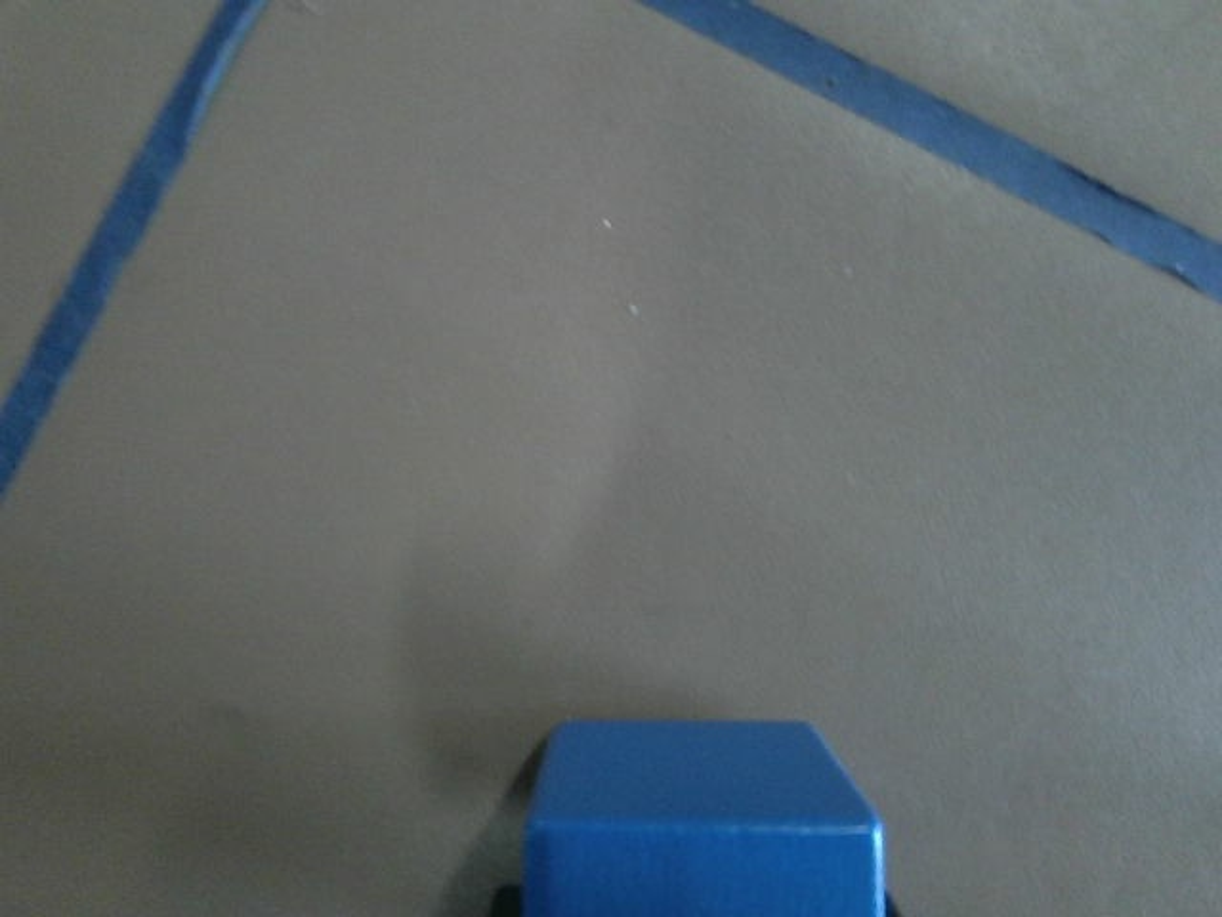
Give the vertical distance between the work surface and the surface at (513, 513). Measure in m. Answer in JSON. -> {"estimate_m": 0.000}
